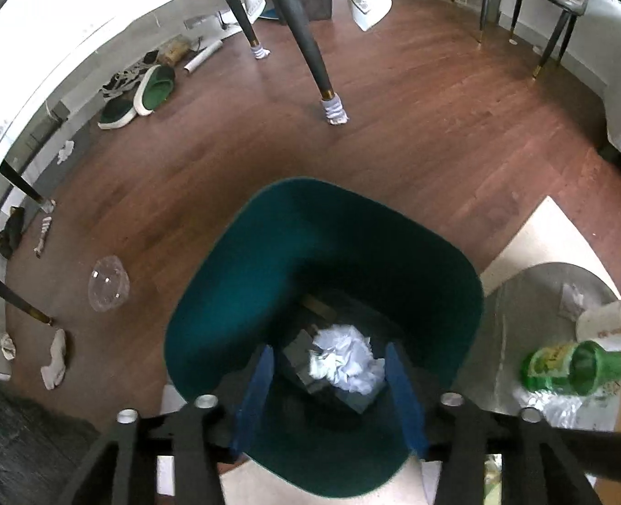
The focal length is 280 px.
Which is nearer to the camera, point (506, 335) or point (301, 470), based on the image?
point (301, 470)

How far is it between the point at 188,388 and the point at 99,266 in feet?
1.859

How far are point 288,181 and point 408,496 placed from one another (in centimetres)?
52.3

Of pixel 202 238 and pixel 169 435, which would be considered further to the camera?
pixel 202 238

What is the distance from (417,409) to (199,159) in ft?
2.494

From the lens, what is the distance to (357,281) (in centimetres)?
41.3

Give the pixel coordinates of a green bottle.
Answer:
(572, 368)

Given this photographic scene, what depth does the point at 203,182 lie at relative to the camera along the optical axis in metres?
0.651

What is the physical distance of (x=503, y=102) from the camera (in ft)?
2.081

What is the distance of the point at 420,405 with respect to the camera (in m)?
0.072

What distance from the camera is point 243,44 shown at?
959 millimetres

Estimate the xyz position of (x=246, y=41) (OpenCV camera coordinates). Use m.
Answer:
(-0.297, -0.941, 0.969)

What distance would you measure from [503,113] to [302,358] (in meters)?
0.856

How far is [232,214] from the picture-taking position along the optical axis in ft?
1.963

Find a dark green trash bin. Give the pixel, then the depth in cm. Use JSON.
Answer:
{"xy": [307, 239], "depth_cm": 34.2}

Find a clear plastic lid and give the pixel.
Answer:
(108, 283)

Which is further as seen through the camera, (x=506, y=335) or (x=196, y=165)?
(x=196, y=165)

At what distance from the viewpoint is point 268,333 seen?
0.421m

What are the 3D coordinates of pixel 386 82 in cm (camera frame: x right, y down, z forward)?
(21.8, -51.6, 71.0)

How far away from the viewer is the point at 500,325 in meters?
0.306

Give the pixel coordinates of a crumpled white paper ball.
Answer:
(346, 363)
